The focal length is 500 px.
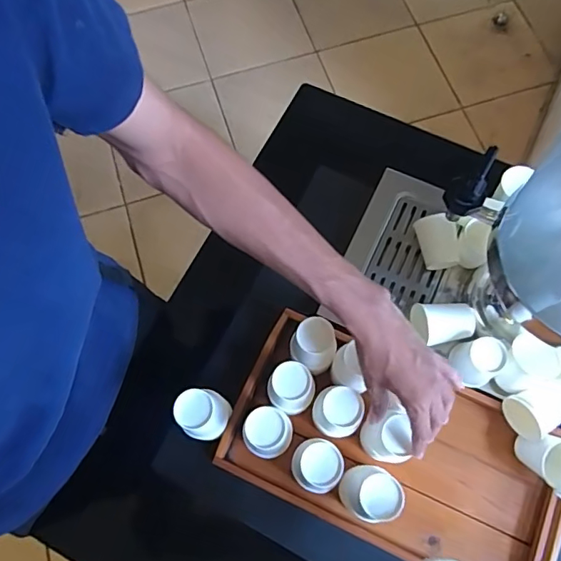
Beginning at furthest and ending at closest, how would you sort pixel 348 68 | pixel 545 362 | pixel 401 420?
pixel 348 68, pixel 545 362, pixel 401 420

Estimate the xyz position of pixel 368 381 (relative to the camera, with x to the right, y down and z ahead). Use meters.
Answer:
(0.087, 0.100, 0.488)

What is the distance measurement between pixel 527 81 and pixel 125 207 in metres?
1.481

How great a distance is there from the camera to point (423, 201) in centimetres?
73.7

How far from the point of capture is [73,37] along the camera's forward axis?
0.932 ft

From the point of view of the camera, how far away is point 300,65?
1763mm

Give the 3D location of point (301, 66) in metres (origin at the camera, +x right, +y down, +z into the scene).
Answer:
(0.075, -0.761, 1.762)

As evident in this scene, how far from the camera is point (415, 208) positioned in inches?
28.86

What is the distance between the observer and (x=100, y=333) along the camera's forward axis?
52.5cm

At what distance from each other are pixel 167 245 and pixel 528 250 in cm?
151.7

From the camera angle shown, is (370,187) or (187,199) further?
(370,187)

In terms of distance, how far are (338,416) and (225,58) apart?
5.140 feet

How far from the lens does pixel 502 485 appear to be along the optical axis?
63.2 centimetres

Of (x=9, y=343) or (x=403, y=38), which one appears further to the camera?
(x=403, y=38)

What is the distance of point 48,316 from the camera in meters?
0.372

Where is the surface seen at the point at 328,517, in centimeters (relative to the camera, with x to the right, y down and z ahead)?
(5.9, 28.8, 60.3)

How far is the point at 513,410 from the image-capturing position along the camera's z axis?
61.6cm

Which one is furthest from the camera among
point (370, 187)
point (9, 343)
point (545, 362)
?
point (370, 187)

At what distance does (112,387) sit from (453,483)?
0.446 m

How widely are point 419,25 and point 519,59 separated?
0.384m

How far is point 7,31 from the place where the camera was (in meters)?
0.244

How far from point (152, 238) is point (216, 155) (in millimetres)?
1505

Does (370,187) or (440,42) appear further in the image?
(440,42)
